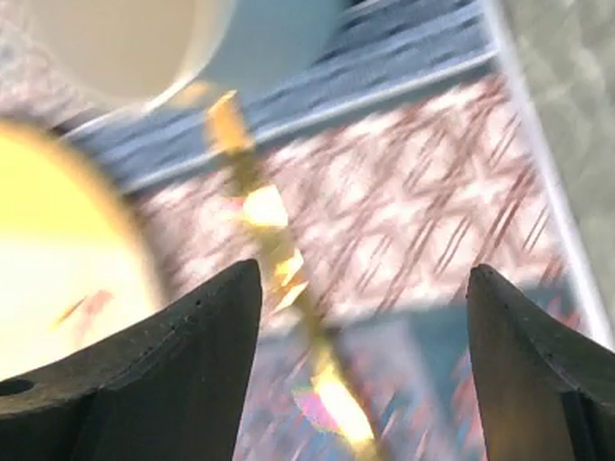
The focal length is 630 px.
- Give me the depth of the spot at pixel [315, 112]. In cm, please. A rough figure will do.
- 27 cm
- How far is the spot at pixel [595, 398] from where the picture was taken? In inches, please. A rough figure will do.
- 3 in
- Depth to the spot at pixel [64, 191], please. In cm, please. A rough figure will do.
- 34 cm
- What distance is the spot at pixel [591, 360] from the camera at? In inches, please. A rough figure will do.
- 3 in
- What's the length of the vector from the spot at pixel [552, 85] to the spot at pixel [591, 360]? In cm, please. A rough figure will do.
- 17 cm
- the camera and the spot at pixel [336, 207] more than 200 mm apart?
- yes
